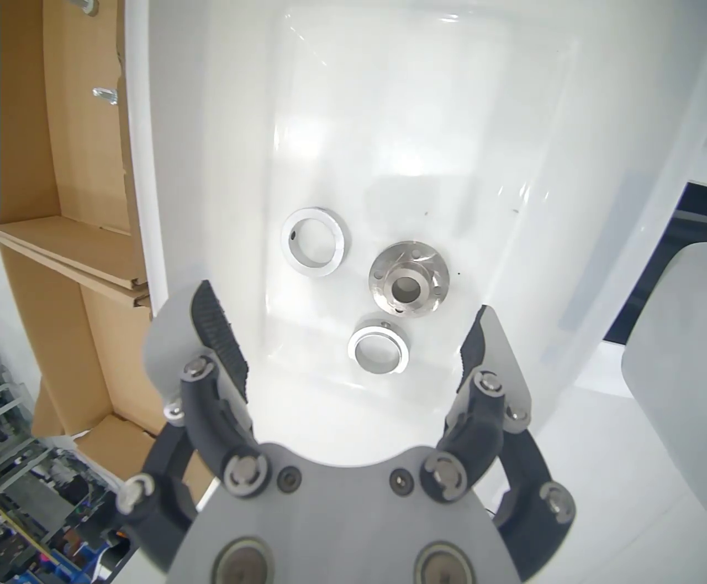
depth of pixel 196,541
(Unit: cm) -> About 4.9cm
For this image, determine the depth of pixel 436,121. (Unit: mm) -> About 155mm
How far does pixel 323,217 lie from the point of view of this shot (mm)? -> About 179mm
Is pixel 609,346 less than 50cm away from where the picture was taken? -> Yep
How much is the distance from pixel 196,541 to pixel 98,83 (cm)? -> About 33.7cm
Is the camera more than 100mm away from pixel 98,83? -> Yep
